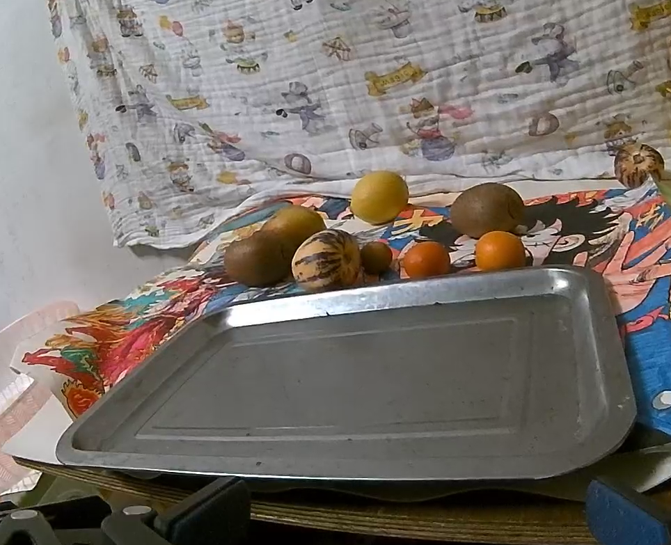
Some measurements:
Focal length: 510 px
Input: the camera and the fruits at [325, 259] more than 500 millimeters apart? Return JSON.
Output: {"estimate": false}
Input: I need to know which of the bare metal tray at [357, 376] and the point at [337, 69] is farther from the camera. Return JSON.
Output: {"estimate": "point at [337, 69]"}
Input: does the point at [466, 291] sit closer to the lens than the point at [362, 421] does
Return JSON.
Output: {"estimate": false}
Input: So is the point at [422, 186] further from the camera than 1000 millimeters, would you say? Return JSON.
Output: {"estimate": false}
